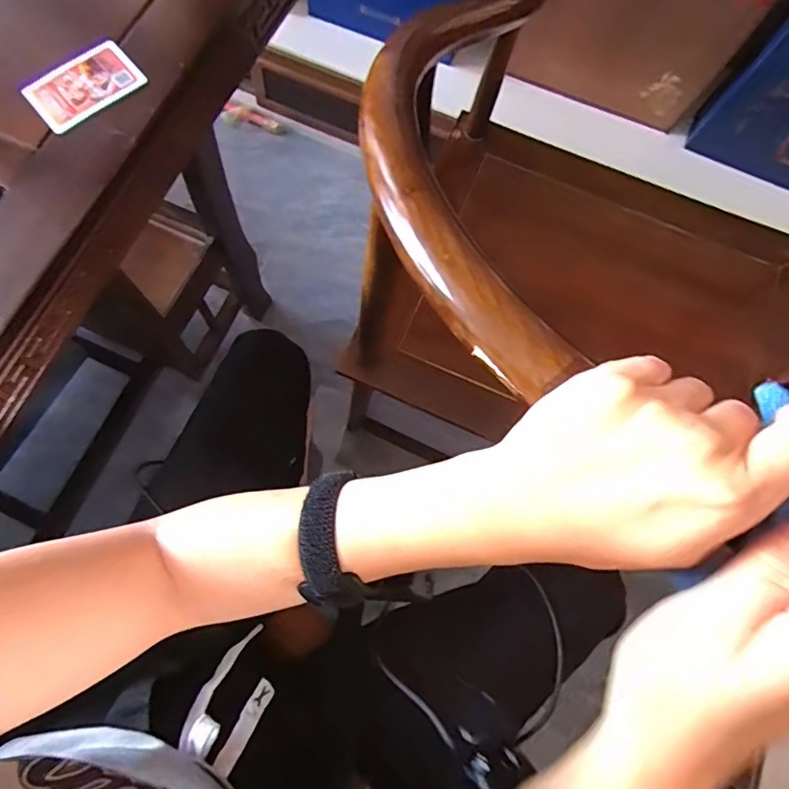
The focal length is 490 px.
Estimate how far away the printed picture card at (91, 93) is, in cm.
41.8
